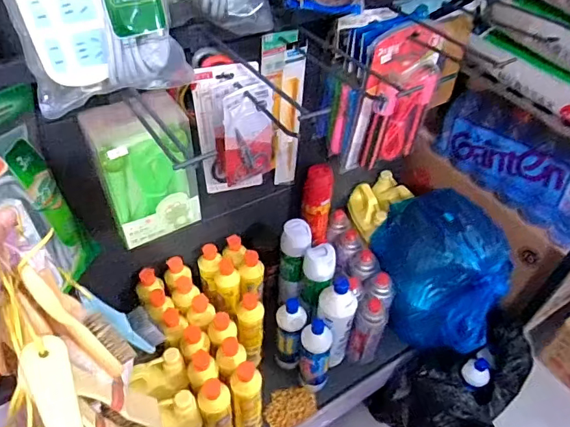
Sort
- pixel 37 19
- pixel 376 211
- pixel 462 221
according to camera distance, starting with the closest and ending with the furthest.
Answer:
pixel 37 19 < pixel 462 221 < pixel 376 211

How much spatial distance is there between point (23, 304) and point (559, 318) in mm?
1149

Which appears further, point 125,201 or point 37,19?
point 125,201

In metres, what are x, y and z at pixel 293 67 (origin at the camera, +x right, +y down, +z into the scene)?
(0.013, -0.219, 0.680)

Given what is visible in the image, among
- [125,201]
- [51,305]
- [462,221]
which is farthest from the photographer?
[462,221]

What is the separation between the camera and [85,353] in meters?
0.420

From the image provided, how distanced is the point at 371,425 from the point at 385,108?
2.456ft

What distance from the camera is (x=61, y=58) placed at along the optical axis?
17.61 inches

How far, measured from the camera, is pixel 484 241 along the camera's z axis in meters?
0.900

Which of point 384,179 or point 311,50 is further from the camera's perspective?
point 384,179

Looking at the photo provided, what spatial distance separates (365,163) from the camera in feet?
2.589

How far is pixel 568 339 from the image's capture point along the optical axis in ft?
3.586

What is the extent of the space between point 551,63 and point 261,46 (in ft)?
1.788

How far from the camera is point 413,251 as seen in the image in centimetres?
94.2

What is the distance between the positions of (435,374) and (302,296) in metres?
0.313

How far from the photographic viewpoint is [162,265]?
915 mm

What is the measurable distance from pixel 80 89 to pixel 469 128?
846 mm

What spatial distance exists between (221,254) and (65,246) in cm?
33.2

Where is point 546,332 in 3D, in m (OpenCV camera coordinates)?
(0.661, 0.301, 1.151)

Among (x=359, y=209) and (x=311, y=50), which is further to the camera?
(x=359, y=209)

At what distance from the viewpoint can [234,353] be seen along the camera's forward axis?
785 mm

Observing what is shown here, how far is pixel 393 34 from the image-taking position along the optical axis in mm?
677

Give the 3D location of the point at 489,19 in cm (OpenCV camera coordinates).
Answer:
(40.6, -38.6, 90.3)
